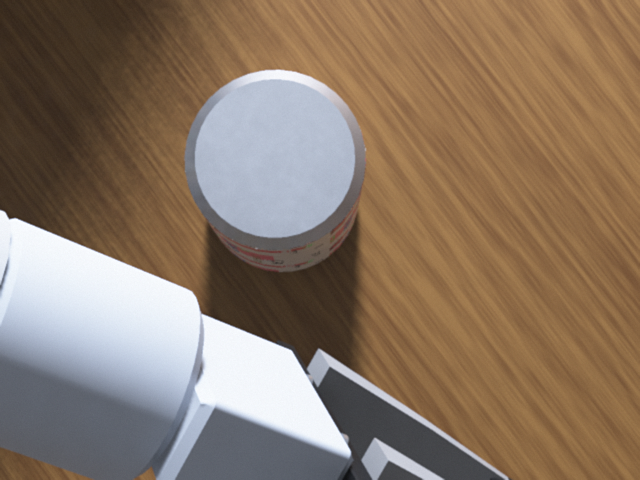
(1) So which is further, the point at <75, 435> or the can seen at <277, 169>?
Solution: The can seen at <277, 169>
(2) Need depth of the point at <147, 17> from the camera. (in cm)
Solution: About 70 cm
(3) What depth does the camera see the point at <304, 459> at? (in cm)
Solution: About 38 cm
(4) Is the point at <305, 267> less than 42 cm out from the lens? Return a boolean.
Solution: False
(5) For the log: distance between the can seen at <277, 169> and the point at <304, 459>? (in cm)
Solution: About 21 cm
